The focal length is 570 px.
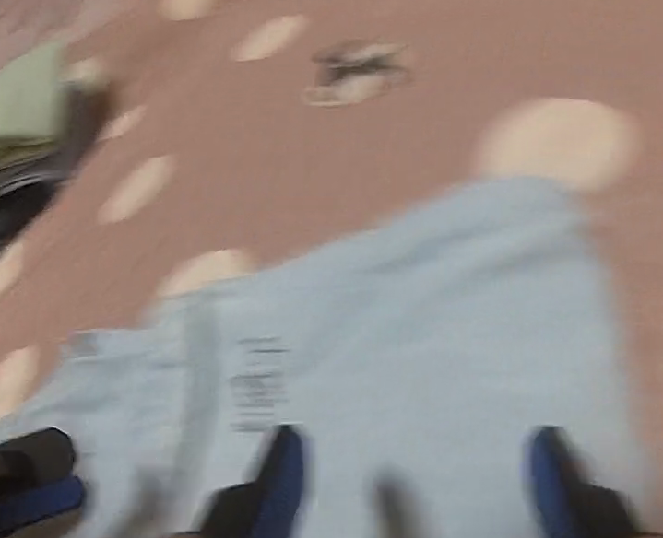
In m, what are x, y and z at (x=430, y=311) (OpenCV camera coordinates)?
(0.037, 0.016, 0.211)

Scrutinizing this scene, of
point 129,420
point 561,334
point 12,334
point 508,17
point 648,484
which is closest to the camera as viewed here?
point 648,484

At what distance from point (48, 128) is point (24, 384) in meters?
0.265

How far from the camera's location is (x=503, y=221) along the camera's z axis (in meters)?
0.211

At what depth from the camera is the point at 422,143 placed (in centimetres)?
28.7

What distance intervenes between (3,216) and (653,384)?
592mm

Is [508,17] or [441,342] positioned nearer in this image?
[441,342]

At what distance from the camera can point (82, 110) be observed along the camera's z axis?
609 mm

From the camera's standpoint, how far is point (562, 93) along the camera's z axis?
0.846 ft

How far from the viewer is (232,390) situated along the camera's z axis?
0.240 metres

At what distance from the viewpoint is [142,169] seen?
1.504 ft

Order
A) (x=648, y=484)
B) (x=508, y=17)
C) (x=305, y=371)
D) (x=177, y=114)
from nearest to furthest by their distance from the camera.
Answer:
(x=648, y=484), (x=305, y=371), (x=508, y=17), (x=177, y=114)

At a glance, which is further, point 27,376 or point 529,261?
point 27,376

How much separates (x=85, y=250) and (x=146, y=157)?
0.100 m

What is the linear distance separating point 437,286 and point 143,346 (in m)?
0.144

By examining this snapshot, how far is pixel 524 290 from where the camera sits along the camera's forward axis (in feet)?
0.641

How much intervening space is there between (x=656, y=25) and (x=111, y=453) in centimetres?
36.7

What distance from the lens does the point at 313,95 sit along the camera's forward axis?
1.265 feet

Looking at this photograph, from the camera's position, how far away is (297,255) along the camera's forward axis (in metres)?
0.281

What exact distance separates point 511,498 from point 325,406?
8.1 centimetres

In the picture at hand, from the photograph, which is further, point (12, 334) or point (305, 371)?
point (12, 334)

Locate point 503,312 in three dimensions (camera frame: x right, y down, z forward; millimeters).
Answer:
(61, 15, 194)

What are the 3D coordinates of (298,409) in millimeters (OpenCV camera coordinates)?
(-14, 54, 216)
